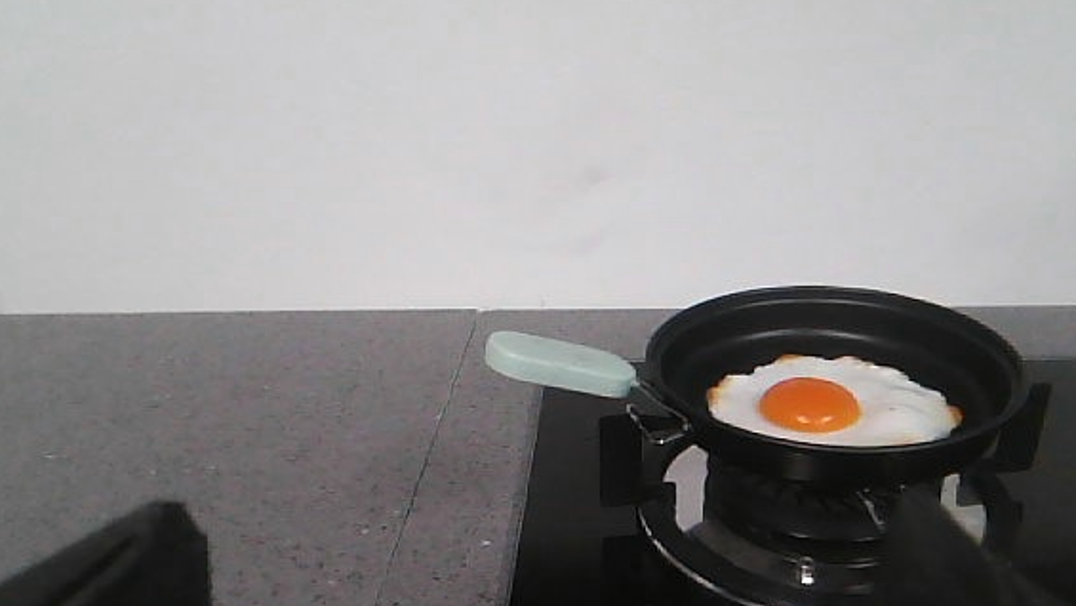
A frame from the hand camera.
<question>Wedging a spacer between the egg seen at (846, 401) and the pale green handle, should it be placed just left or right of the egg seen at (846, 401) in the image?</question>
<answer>left</answer>
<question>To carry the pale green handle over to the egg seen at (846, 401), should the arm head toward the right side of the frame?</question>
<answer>yes</answer>
